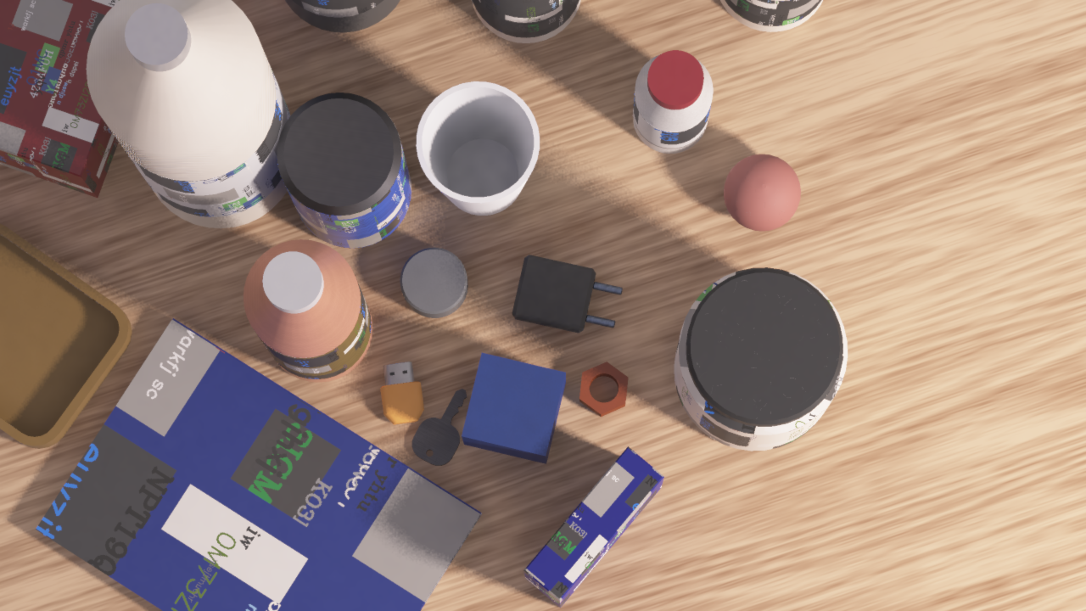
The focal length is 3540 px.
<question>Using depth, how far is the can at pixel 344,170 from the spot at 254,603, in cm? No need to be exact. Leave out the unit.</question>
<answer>25</answer>
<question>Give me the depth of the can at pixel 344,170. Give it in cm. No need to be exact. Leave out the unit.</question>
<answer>186</answer>
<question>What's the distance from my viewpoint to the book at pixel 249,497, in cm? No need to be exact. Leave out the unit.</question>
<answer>195</answer>
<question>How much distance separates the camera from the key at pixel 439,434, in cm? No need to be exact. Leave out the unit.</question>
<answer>196</answer>
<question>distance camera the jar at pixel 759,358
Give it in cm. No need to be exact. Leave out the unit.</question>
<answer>185</answer>
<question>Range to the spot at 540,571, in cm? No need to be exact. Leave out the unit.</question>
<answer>188</answer>
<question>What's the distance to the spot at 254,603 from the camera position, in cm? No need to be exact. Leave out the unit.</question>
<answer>194</answer>
